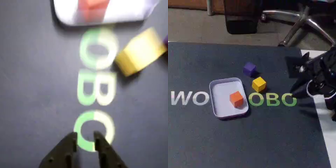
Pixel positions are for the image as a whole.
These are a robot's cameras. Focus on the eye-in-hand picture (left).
Operator: How far is the spot at pixel 26,150 from the spot at pixel 133,87? Use centimeters.
Robot: Roughly 14 cm.
Operator: Is the spot at pixel 162,10 more in the foreground than the spot at pixel 63,100? (Y/N)
Robot: N
Operator: What's the range from the camera to the spot at pixel 133,87? Use centimeters.
Robot: The spot at pixel 133,87 sits about 15 cm away.
Operator: Depth to the spot at pixel 153,137, please. Use centimeters.
Robot: 15 cm from the camera.
